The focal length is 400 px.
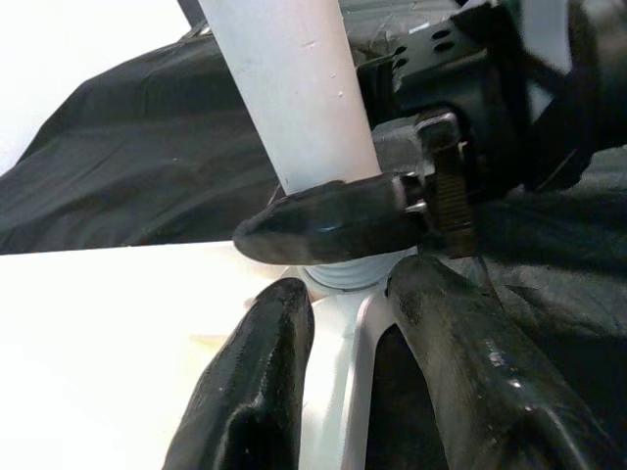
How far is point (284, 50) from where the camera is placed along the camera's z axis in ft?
0.367

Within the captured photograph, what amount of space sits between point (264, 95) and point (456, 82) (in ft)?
0.185

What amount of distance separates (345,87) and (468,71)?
36 mm

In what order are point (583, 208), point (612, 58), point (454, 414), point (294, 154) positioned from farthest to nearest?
point (583, 208) → point (294, 154) → point (612, 58) → point (454, 414)

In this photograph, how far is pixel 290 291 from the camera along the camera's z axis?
89 mm

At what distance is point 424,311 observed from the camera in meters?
0.079

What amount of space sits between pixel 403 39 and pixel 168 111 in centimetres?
31.3

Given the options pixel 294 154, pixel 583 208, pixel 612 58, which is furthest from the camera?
pixel 583 208

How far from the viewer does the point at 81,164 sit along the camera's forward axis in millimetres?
403

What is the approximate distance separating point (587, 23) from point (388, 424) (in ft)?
0.460

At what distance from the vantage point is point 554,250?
17.7cm

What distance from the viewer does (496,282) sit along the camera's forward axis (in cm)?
17.7

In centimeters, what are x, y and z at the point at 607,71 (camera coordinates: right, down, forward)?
(7.3, -4.1, 9.9)

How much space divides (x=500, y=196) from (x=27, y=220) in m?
0.401

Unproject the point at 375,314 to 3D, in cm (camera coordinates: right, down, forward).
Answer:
(2.4, 3.2, 16.0)

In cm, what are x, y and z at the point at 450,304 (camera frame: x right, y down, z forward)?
(2.5, 1.3, 7.3)

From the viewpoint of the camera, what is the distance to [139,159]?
1.187ft

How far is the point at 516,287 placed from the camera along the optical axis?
6.81 inches

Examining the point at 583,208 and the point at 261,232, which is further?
the point at 583,208

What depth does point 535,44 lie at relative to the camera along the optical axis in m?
0.099

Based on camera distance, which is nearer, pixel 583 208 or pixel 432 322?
pixel 432 322

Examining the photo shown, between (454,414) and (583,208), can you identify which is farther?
(583,208)

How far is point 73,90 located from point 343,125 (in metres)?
0.507
